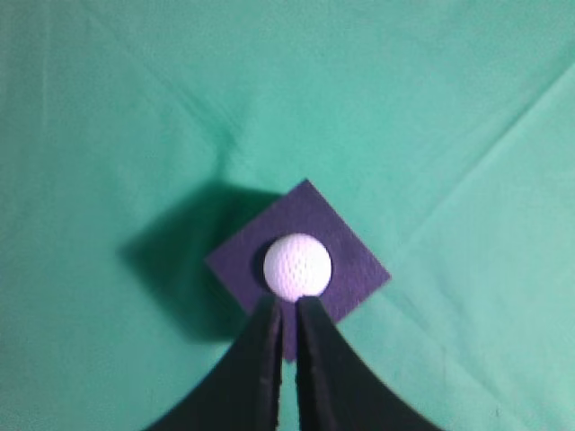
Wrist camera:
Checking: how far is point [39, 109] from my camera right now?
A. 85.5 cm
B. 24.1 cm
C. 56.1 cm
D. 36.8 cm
D. 36.8 cm
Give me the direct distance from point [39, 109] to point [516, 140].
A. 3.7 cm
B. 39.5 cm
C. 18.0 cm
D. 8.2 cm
B. 39.5 cm
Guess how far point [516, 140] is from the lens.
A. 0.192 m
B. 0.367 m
B. 0.367 m
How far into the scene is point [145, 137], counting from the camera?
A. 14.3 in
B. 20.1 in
A. 14.3 in
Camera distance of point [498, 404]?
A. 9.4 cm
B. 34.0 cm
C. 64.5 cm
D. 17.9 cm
B. 34.0 cm
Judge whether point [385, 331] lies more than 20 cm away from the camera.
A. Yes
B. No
A. Yes
